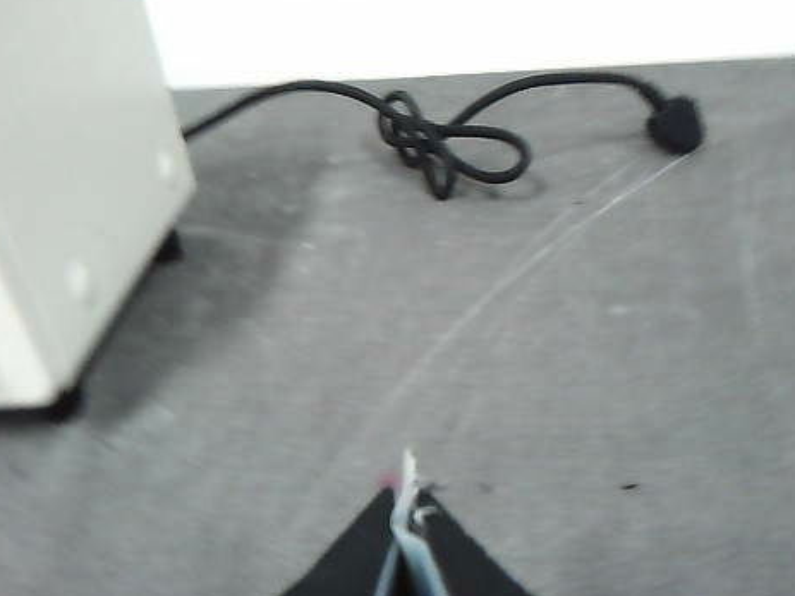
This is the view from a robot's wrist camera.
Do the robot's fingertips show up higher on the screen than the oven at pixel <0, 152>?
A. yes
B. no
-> B. no
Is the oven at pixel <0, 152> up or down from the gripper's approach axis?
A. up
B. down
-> A. up
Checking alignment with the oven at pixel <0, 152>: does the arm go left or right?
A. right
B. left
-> B. left
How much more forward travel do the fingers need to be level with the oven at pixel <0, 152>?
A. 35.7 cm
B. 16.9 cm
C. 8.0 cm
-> B. 16.9 cm
